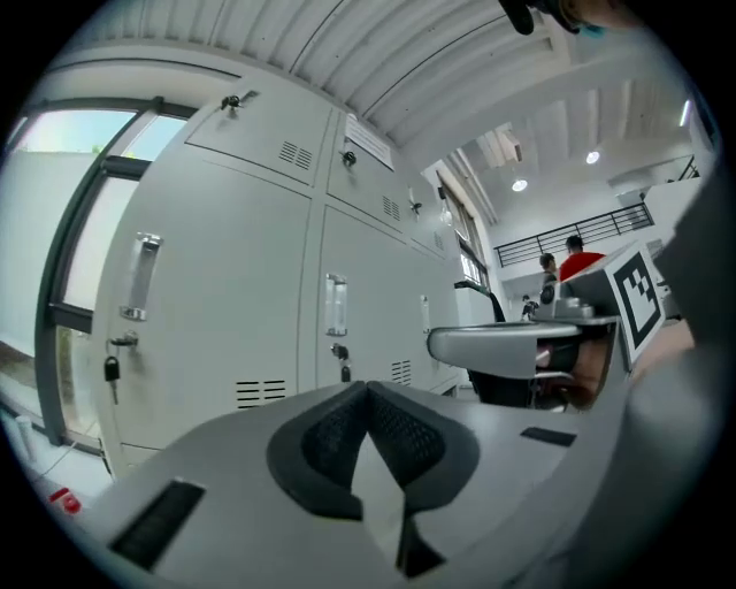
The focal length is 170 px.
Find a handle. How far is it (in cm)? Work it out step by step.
Location: (335, 305)
Edge pixels: (335, 336), (336, 274)
Size in the image = sqrt((336 - 335)**2 + (336 - 274)**2) = 62 px
Real size ~ 10.9 cm
Distance = focal length * real size / size in the image = 170 * 10.9 / 62 = 29.9 cm
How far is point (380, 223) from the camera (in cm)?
42.3
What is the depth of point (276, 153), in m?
0.266
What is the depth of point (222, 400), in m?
0.156
